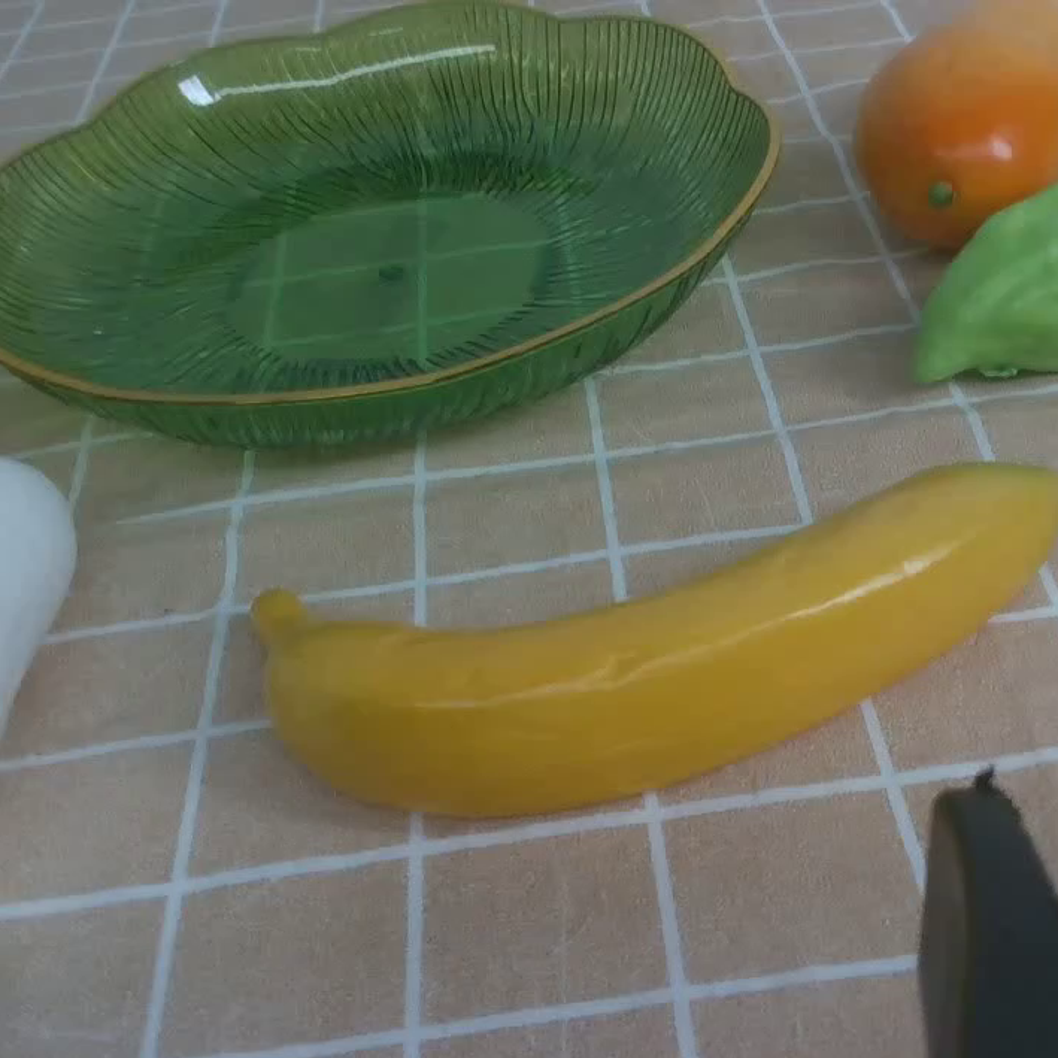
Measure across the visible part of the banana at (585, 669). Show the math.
Actual size ≈ 16.0 cm
Endpoints: (275, 728), (1026, 587)
Size in the image = √((1026 - 275)² + (728 - 587)²) = 764 px
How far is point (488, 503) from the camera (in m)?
0.35
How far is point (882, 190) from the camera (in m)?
0.40
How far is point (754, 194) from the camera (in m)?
0.38
